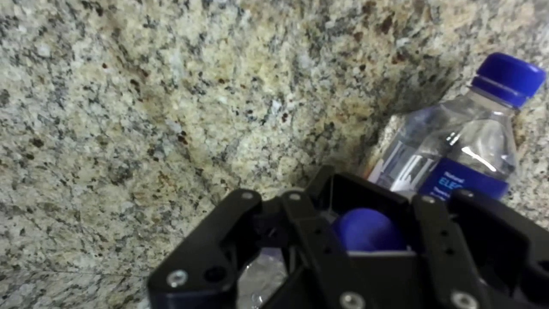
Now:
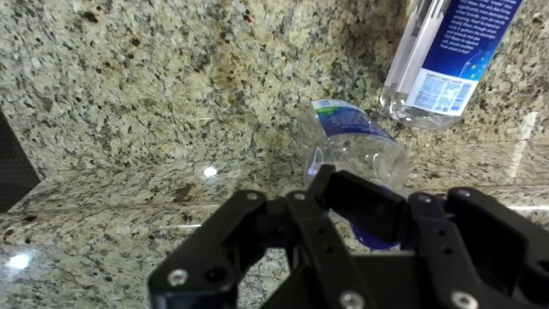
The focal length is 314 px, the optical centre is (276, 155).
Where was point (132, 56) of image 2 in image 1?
[31, 156]
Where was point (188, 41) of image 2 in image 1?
[106, 152]
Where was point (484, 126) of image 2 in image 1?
hidden
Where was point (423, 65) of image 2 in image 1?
hidden
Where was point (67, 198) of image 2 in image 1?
out of view
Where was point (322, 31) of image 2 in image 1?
[271, 166]
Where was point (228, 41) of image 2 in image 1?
[157, 159]
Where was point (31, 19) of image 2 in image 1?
out of view
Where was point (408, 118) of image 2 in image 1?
hidden
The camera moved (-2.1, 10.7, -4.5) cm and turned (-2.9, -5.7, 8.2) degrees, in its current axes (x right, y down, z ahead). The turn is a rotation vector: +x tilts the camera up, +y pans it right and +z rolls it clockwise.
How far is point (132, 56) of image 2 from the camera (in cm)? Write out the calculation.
Same point in image 1: (31, 156)
Lens distortion: small
Corrected for the turn = (31, 156) rotated by (2.9, 5.7, -8.2) degrees = (79, 171)
Parallax in y = 171 - 56 = 115 px
Pixels from centre = 171 - 155 = 16 px
Depth = (focal length × move down - pixels from centre × move ahead) / parallax = (314 × 10.7 - 16 × (-4.5)) / 115 = (3359.8 - (-72)) / 115 = 3431.8 / 115 = 29.8 cm
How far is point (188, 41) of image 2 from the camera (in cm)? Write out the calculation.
Same point in image 1: (106, 152)
Lens distortion: small
Corrected for the turn = (106, 152) rotated by (2.9, 5.7, -8.2) degrees = (145, 158)
Parallax in y = 158 - 41 = 117 px
Pixels from centre = 158 - 155 = 3 px
Depth = (focal length × move down - pixels from centre × move ahead) / parallax = (314 × 10.7 - 3 × (-4.5)) / 117 = (3359.8 - (-13.5)) / 117 = 3373.3 / 117 = 28.8 cm
